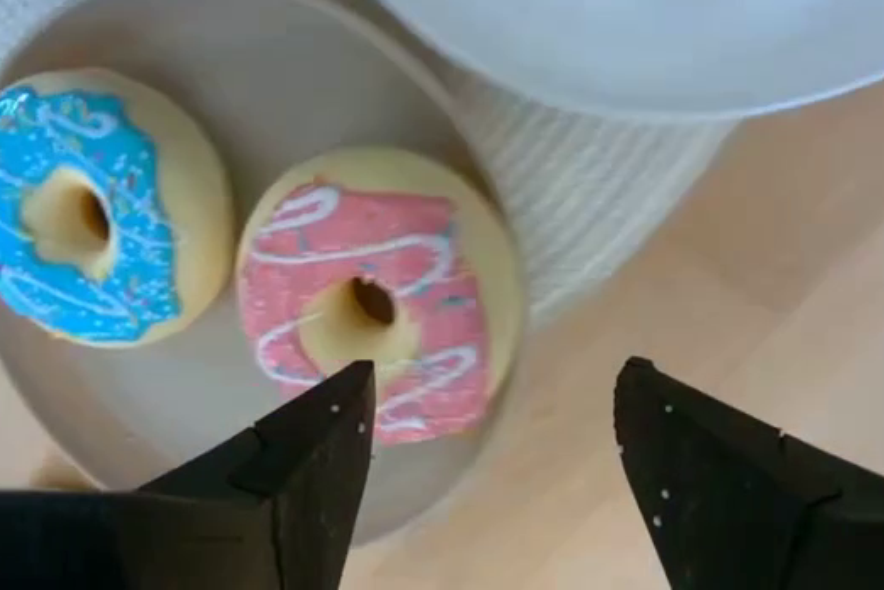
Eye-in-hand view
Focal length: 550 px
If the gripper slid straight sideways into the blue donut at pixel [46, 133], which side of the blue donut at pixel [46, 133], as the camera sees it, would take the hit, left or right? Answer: right
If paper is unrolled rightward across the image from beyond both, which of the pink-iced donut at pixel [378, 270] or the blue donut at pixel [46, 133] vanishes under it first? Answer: the blue donut
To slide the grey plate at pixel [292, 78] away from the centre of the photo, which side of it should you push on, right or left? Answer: right
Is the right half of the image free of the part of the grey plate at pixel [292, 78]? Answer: yes
